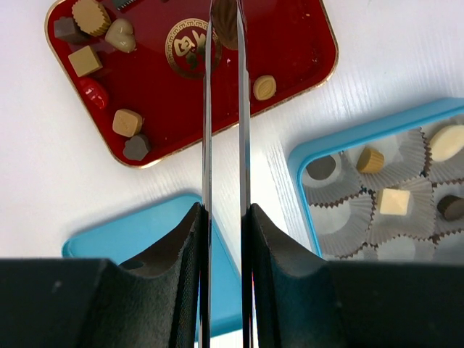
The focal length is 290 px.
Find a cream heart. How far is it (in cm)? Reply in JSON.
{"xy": [119, 34], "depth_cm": 26.2}
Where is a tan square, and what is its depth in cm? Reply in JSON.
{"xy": [84, 59], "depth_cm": 26.4}
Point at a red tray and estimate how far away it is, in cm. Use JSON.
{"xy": [150, 81], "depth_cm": 28.4}
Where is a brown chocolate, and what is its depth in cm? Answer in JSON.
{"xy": [67, 30], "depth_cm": 25.2}
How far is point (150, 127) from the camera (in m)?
0.30
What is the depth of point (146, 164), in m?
0.29
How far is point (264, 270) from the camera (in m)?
0.08
